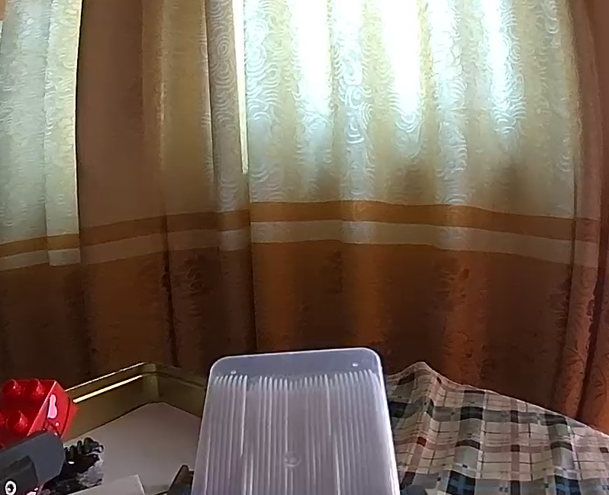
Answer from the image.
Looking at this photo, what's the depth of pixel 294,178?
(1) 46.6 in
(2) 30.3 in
(2) 30.3 in
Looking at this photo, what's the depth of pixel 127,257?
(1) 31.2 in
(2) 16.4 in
(1) 31.2 in
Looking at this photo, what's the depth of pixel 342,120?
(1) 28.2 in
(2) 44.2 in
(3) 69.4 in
(1) 28.2 in
